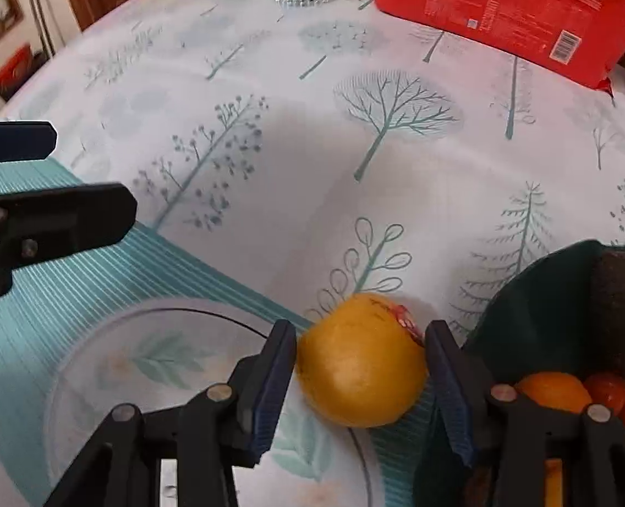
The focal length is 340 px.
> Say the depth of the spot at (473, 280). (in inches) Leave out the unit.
6.6
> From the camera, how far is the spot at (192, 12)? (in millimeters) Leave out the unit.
332
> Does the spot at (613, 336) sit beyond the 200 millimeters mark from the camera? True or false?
False.
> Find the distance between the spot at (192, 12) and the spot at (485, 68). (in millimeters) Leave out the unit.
359
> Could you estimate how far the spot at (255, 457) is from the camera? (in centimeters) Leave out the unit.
7.0
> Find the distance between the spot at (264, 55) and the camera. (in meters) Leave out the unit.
0.266
